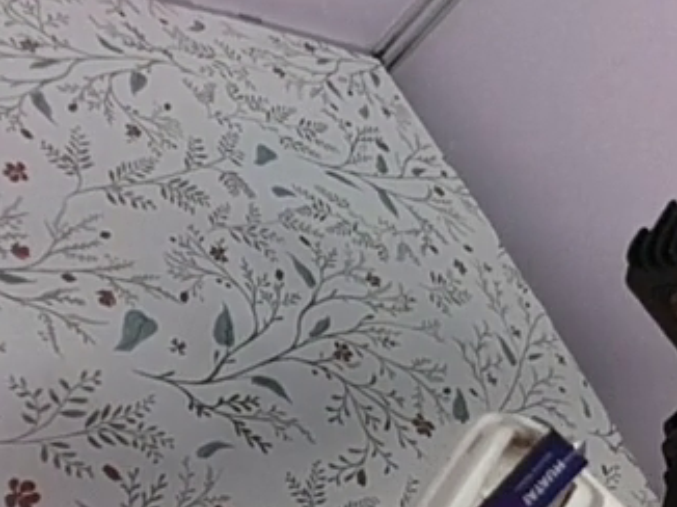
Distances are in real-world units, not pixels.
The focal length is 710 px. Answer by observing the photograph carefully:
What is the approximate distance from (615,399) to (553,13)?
0.439 metres

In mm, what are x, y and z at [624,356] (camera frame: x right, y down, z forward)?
(299, 105, 695)

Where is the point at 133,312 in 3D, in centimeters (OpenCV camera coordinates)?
(-11.7, 3.2, 39.2)

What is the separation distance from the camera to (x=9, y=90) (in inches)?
17.28

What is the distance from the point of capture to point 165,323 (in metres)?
0.400

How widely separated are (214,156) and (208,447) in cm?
24.0

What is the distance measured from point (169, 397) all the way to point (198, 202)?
0.160 m

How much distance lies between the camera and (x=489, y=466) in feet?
0.426

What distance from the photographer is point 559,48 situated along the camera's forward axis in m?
0.751

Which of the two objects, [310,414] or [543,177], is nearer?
[310,414]

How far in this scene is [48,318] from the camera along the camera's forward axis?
13.92 inches

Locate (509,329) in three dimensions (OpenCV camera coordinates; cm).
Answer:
(15.6, 6.9, 63.0)

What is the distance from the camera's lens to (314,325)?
476mm

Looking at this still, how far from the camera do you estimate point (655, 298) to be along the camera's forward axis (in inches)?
6.96

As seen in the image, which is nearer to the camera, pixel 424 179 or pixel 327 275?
pixel 327 275

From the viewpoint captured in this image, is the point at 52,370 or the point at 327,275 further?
the point at 327,275

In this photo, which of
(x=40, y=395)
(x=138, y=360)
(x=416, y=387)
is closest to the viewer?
(x=40, y=395)

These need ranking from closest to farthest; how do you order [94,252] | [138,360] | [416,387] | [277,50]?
[138,360] < [94,252] < [416,387] < [277,50]

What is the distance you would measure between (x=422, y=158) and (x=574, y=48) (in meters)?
0.213

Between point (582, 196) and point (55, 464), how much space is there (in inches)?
23.71

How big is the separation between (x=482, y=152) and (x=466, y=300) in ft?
0.871

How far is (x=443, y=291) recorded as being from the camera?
600mm

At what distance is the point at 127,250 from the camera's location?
16.47 inches
